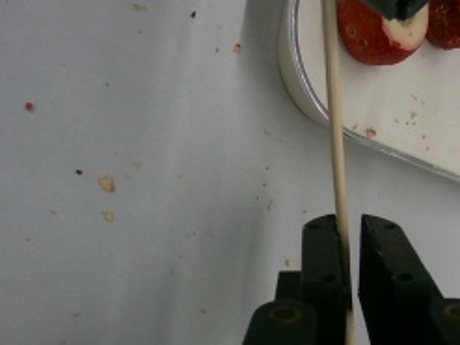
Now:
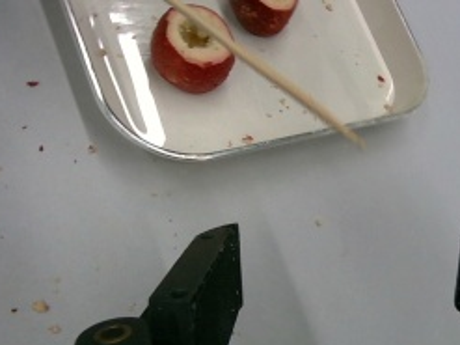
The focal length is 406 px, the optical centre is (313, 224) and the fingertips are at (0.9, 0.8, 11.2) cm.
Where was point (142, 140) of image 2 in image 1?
[307, 85]
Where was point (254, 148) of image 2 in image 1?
[377, 147]
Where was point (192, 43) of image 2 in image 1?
[396, 14]
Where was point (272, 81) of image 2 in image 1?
[417, 91]
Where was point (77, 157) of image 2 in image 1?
[220, 47]
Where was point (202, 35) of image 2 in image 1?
[409, 13]
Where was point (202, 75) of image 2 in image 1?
[382, 49]
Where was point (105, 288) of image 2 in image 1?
[176, 199]
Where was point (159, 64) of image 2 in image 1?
[350, 11]
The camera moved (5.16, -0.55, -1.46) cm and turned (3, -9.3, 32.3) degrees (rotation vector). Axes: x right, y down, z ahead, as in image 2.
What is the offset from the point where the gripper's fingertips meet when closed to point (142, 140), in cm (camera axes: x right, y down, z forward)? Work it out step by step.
Match in image 1: (307, 85)
Lens distortion: small
With the camera's turn undone = (307, 85) rotated by (-3, 9.3, -32.3) degrees = (303, 114)
Parallax in x = 303 - 142 = 161 px
Pixels from centre = 303 - 313 = -10 px
Depth = (focal length × move right - pixels from centre × move ahead) / parallax = (406 × 5.16 - (-10) × (-1.46)) / 161 = (2094.96 - 14.6) / 161 = 2080.36 / 161 = 12.9 cm
Right of the camera = (x - centre x) × depth / focal length = (142 - 313) × 12.9 / 406 = -5.4 cm
Down from the camera = (y - centre y) × depth / focal length = (140 - 224) × 12.9 / 406 = -2.7 cm
Offset = (right, down, depth) - fingertips = (-5.4, -2.7, 12.9) - (0.9, 0.8, 11.2) = (-6.3, -3.5, 1.7) cm
Between the fingers? no
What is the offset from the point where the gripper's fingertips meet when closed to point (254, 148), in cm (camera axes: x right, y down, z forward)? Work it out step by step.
Match in image 1: (377, 147)
Lens distortion: small
With the camera's turn undone = (377, 147) rotated by (-3, 9.3, -32.3) degrees = (395, 125)
Parallax in x = 395 - 254 = 141 px
Pixels from centre = 395 - 313 = 82 px
Depth = (focal length × move right - pixels from centre × move ahead) / parallax = (406 × 5.16 - 82 × (-1.46)) / 141 = (2094.96 - (-119.72)) / 141 = 2214.68 / 141 = 15.7 cm
Right of the camera = (x - centre x) × depth / focal length = (254 - 313) × 15.7 / 406 = -2.3 cm
Down from the camera = (y - centre y) × depth / focal length = (148 - 224) × 15.7 / 406 = -2.9 cm
Offset = (right, down, depth) - fingertips = (-2.3, -2.9, 15.7) - (0.9, 0.8, 11.2) = (-3.2, -3.7, 4.5) cm
Between the fingers? no
